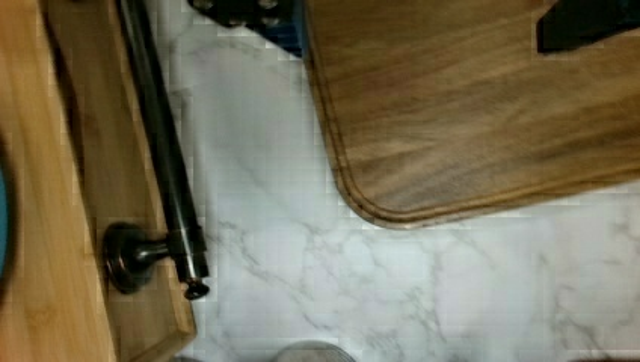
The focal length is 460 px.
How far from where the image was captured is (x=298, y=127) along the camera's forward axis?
41.4cm

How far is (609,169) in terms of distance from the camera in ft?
1.231

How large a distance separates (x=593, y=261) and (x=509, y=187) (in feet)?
0.305

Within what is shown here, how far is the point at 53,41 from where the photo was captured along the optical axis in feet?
1.019

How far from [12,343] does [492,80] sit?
0.393 meters

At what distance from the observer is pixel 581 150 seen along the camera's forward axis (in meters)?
0.377

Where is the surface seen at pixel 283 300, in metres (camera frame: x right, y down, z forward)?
(-0.039, 0.110, 0.410)

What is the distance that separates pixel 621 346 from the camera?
0.380m

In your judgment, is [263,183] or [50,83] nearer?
[50,83]

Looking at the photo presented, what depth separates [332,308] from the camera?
40.5 cm

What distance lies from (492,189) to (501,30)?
0.431 feet

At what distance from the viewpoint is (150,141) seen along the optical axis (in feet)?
1.101

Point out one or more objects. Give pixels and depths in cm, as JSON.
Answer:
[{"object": "brown wooden tray", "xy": [467, 97], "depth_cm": 38.7}, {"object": "marble counter", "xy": [302, 272], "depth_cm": 40.9}]

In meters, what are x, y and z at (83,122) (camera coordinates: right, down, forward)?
(-0.172, -0.037, 0.331)

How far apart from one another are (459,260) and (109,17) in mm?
362

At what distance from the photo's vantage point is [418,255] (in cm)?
39.9

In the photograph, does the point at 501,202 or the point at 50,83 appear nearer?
the point at 50,83

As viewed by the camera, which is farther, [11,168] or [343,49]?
[343,49]
